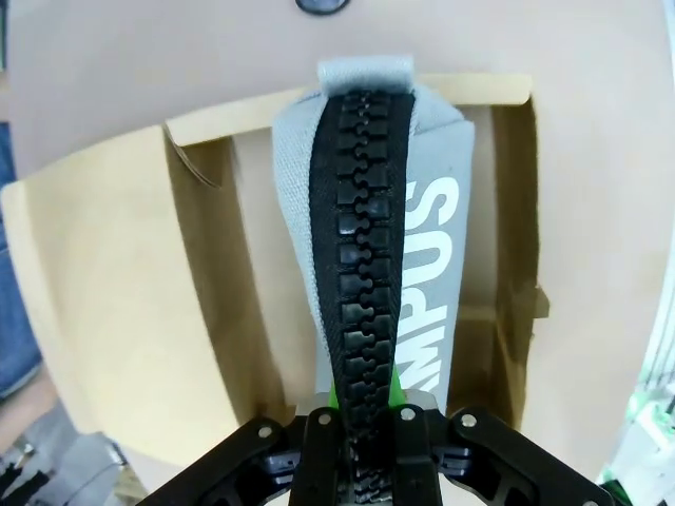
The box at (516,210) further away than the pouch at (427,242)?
yes
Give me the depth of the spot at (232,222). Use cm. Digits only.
25.1
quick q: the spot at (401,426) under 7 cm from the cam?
no
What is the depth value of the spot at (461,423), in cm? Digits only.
9.8
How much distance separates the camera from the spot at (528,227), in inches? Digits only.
7.5
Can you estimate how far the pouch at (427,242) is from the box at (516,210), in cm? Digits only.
10.2
